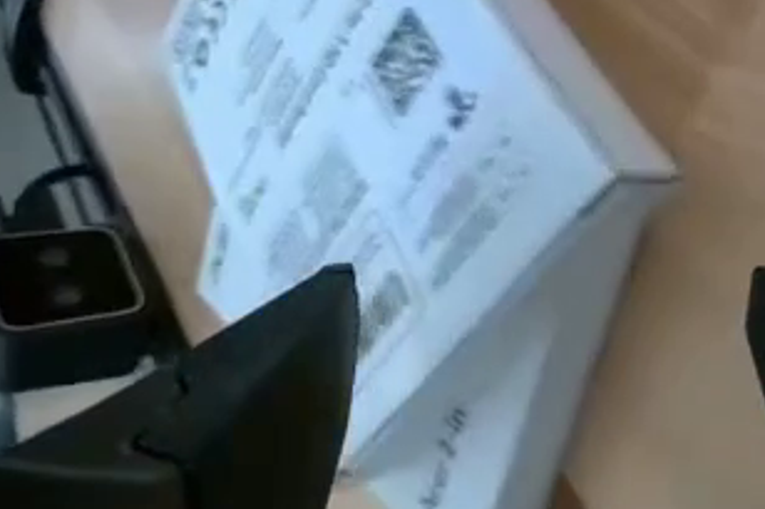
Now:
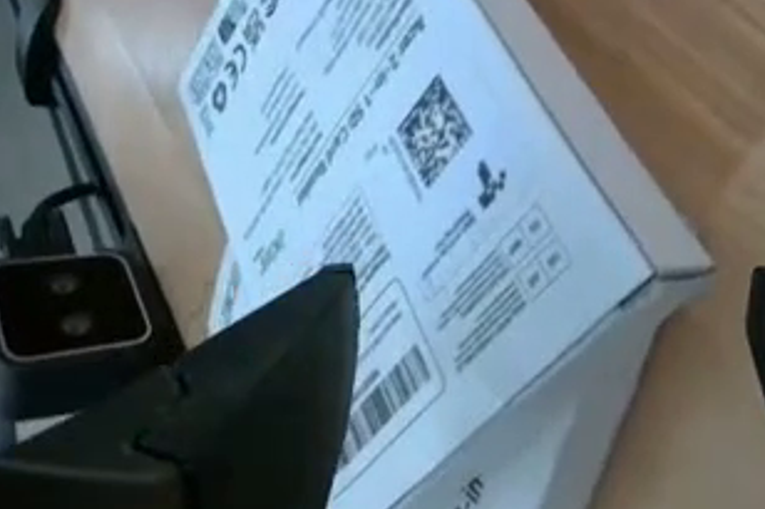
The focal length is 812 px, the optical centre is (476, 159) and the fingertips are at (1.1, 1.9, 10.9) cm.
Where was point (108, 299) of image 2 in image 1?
[99, 272]
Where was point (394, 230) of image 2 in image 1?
[372, 164]
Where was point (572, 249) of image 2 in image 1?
[540, 161]
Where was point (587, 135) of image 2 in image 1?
[550, 49]
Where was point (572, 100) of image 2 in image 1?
[536, 19]
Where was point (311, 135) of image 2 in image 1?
[291, 80]
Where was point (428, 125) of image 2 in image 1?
[401, 57]
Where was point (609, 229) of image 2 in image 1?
[574, 138]
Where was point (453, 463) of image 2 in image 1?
[432, 386]
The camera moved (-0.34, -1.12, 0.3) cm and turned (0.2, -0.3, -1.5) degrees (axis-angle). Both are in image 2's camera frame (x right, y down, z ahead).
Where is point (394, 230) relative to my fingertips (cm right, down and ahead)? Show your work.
Same point in image 1: (372, 164)
Lens distortion: small
Corrected for the turn = (372, 164) rotated by (-0.2, 0.3, 1.5) degrees = (376, 164)
Parallax in y = 164 - 230 = -66 px
Pixels from centre = 164 - 159 = 5 px
Depth = (focal length · move down - pixels from centre · move ahead) / parallax = (812 · (-1.12) - 5 · 0.3) / (-66) = (-909.44 - 1.5) / (-66) = -910.94 / (-66) = 13.8 cm
Right of the camera = (x - centre x) · depth / focal length = (394 - 476) · 13.8 / 812 = -1.4 cm
Down from the camera = (y - centre y) · depth / focal length = (230 - 159) · 13.8 / 812 = 1.2 cm
From the fingertips = (right, down, depth) - fingertips = (-1.4, 1.2, 13.8) - (1.1, 1.9, 10.9) = (-2.5, -0.7, 2.9) cm
If I closed now, would that point be between the fingertips? no
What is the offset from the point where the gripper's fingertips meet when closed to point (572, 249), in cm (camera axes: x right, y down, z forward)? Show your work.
Same point in image 1: (540, 161)
Lens distortion: small
Corrected for the turn = (540, 161) rotated by (-0.2, 0.3, 1.5) degrees = (544, 166)
Parallax in y = 166 - 249 = -83 px
Pixels from centre = 166 - 159 = 7 px
Depth = (focal length · move down - pixels from centre · move ahead) / parallax = (812 · (-1.12) - 7 · 0.3) / (-83) = (-909.44 - 2.1) / (-83) = -911.54 / (-83) = 11.0 cm
Right of the camera = (x - centre x) · depth / focal length = (572 - 476) · 11.0 / 812 = 1.3 cm
Down from the camera = (y - centre y) · depth / focal length = (249 - 159) · 11.0 / 812 = 1.2 cm
From the fingertips = (right, down, depth) - fingertips = (1.3, 1.2, 11.0) - (1.1, 1.9, 10.9) = (0.2, -0.7, 0.1) cm
If I closed now, would that point be between the fingertips? yes
